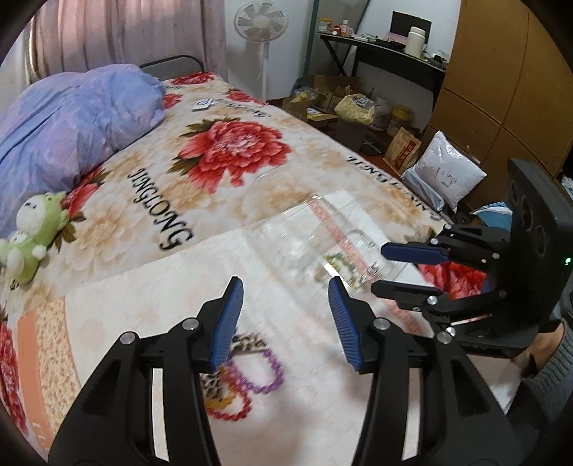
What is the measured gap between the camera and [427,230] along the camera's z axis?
33.6 centimetres

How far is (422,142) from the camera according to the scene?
1.047 m

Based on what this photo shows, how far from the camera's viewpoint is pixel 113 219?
1.069 feet

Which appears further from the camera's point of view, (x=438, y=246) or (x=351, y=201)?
(x=351, y=201)

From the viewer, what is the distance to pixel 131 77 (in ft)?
1.411

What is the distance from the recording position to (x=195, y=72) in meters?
1.065

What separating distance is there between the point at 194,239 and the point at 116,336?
0.619ft

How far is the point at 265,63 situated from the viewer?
120.2 cm

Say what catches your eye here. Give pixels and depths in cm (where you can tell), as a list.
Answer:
- clear plastic box (322, 233)
- bed (222, 201): 36.3 cm

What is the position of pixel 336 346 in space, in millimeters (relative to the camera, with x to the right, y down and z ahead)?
(62, 139, 236)

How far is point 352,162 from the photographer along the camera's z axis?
19.73 inches

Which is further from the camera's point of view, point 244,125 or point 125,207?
point 244,125

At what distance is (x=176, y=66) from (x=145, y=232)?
130.1 centimetres

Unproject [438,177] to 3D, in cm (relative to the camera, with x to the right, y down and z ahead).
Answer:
(83.3, -29.1, 96.2)

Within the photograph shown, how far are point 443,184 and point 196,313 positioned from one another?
1.248m

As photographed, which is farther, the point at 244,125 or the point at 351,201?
the point at 244,125

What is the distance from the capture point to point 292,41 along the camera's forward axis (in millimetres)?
1252

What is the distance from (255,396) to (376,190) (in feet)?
1.364
